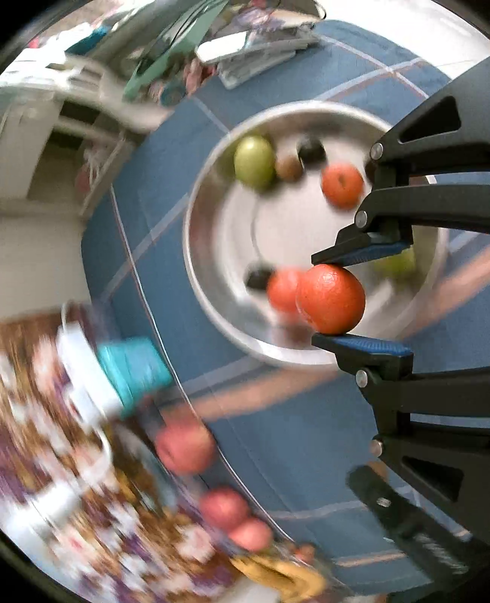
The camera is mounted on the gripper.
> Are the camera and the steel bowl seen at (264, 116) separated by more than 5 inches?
yes
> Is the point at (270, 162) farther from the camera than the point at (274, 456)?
no
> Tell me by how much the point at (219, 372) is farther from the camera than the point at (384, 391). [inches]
7.2 inches
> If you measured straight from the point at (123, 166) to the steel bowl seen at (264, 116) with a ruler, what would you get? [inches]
11.9 inches
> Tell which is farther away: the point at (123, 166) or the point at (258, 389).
the point at (123, 166)
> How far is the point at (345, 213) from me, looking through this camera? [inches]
7.2 inches
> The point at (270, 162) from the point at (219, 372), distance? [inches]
8.7 inches
